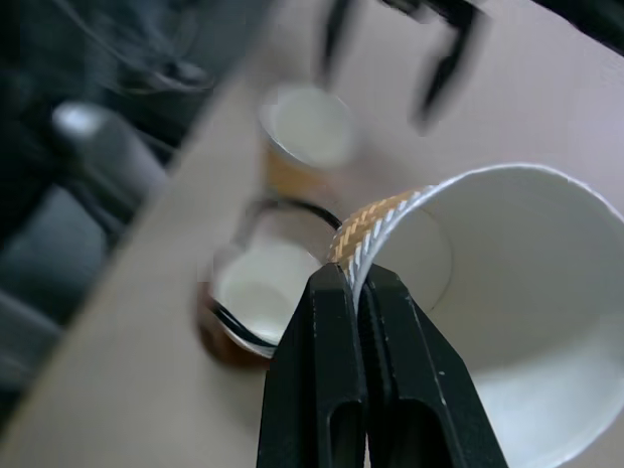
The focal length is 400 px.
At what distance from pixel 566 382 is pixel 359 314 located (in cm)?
7.1

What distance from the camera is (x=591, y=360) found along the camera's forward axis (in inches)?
4.12

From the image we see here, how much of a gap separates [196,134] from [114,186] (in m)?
0.205

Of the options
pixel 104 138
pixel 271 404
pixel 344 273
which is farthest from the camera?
pixel 104 138

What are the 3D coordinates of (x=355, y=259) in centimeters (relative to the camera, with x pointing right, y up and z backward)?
(0.9, -0.5, -8.1)

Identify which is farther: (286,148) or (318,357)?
(286,148)

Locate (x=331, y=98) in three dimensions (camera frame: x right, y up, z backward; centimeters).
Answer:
(1.6, 10.9, -32.0)

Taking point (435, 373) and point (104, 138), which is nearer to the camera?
point (435, 373)

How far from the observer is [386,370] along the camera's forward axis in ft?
0.204

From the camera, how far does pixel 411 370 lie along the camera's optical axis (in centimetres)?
6.1

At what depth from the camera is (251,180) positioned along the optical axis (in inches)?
14.40

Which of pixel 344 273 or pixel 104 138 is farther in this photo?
pixel 104 138

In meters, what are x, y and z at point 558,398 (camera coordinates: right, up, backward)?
(0.065, -0.044, -0.106)

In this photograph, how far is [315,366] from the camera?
6.0 centimetres

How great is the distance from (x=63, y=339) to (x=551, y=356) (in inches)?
12.07

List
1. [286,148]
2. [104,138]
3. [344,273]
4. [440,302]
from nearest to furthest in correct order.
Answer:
[344,273] < [440,302] < [286,148] < [104,138]

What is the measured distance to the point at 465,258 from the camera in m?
0.143

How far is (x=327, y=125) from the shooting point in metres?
0.323

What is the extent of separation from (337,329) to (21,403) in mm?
305

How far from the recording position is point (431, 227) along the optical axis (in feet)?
0.467

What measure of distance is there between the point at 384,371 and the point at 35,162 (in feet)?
1.540

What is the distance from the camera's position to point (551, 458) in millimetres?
96

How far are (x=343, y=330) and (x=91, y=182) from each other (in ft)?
1.685
